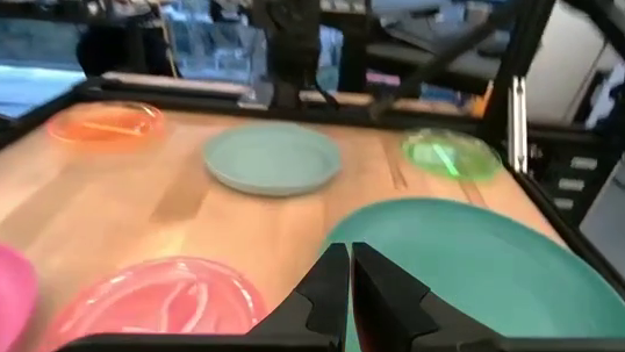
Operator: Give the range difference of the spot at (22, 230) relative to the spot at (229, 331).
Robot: 0.079 m.
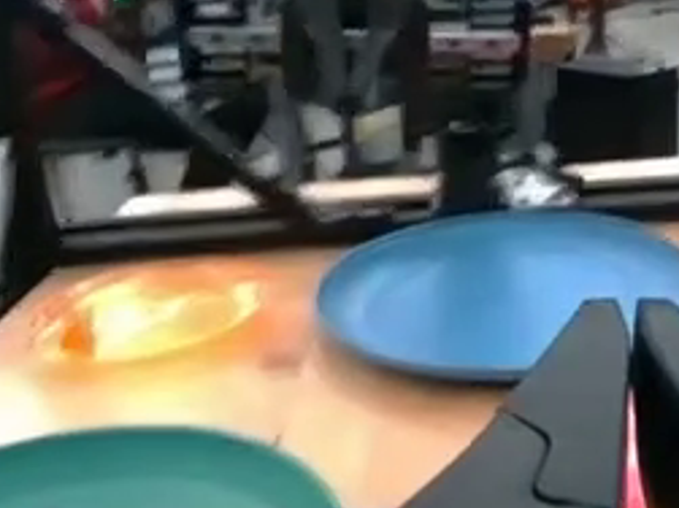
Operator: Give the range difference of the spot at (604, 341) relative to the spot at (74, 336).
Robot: -0.551 m.
